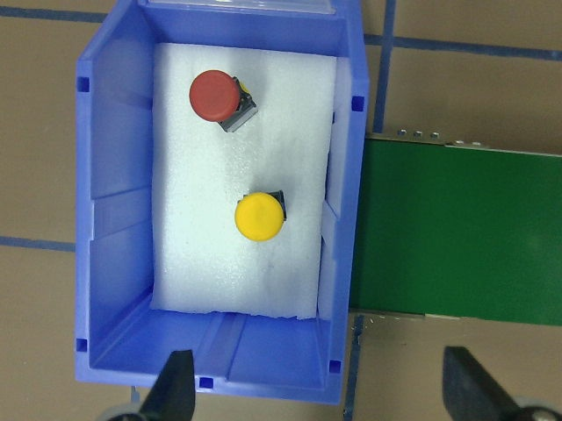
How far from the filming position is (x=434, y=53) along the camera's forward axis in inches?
15.94

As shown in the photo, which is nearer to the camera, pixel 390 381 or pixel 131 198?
pixel 131 198

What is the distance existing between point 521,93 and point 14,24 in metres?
0.517

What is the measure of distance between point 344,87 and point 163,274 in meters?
0.248

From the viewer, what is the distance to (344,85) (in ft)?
1.028

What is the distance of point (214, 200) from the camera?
1.296 ft

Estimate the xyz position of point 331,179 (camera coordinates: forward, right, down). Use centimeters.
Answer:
(35.3, 4.2, -2.8)

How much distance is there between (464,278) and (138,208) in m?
0.299

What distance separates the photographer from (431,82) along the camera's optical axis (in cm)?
40.8

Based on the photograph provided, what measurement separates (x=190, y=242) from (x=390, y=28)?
0.290m

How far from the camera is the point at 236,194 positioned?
394mm

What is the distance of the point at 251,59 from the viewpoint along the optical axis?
0.381 m

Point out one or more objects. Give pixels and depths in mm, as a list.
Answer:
- red button [213, 95]: 307 mm
- yellow button [261, 217]: 318 mm

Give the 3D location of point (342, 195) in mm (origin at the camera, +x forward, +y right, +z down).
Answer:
(288, 41, -12)

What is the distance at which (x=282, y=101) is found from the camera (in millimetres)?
383

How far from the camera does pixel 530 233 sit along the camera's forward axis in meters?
0.354

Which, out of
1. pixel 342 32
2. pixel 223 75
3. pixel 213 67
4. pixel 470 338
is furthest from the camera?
pixel 470 338

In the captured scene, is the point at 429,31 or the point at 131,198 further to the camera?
the point at 429,31
